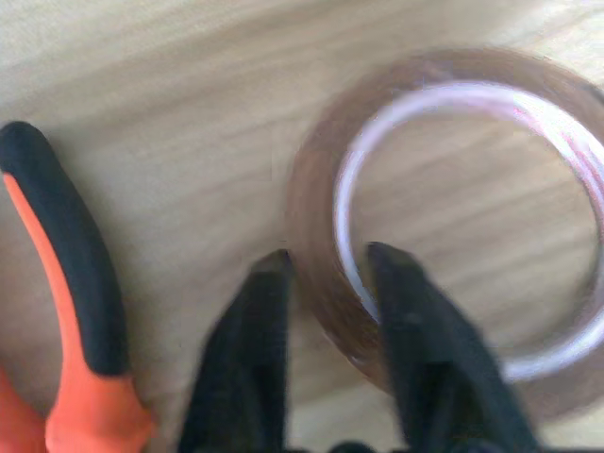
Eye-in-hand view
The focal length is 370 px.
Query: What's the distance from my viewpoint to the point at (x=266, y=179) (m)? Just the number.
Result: 0.116
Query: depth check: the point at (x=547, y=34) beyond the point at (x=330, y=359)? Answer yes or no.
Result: yes
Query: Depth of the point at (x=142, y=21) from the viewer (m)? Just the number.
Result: 0.123
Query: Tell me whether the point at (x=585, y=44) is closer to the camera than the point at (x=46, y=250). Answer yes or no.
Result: no
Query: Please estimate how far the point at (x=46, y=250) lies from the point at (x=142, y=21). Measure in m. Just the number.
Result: 0.080
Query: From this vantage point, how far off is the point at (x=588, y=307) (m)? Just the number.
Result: 0.111
